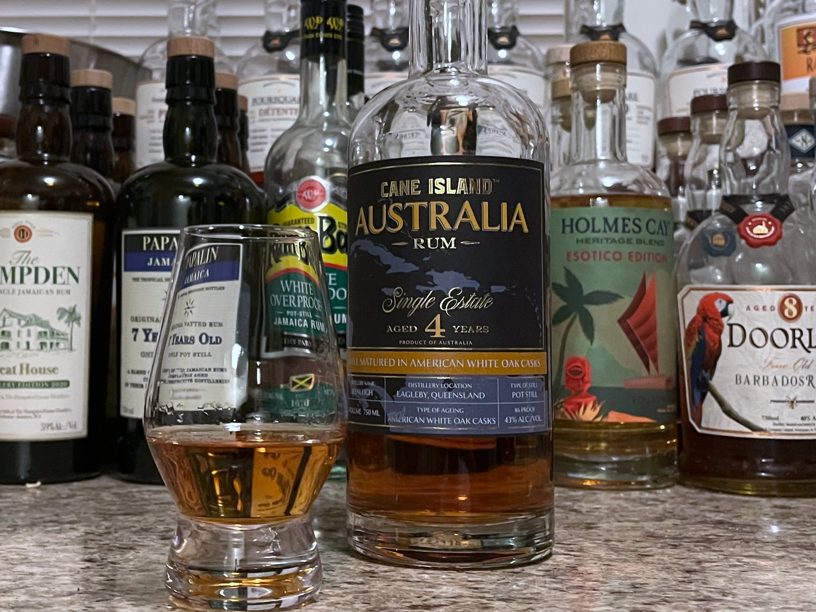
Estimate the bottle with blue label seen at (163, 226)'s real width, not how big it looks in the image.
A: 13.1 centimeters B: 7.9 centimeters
B
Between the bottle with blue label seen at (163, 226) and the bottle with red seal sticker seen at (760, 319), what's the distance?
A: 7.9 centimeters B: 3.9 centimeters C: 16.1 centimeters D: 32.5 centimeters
D
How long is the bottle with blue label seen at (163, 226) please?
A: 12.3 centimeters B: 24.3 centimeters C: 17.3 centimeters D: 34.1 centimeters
B
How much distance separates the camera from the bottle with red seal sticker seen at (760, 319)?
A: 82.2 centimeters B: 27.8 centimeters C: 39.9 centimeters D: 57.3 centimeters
A
